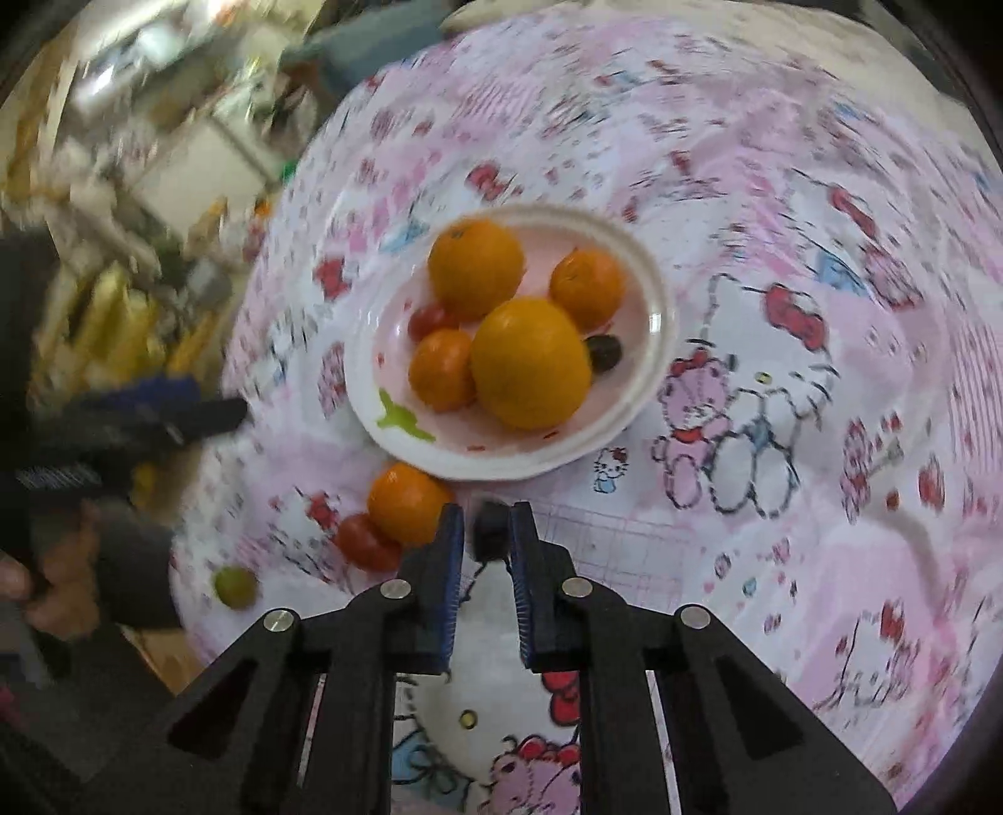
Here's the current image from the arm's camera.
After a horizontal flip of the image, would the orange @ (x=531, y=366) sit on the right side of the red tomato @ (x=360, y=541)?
no
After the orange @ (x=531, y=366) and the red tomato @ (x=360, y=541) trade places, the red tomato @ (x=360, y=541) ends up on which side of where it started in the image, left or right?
right
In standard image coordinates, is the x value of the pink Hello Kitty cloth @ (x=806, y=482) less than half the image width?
no
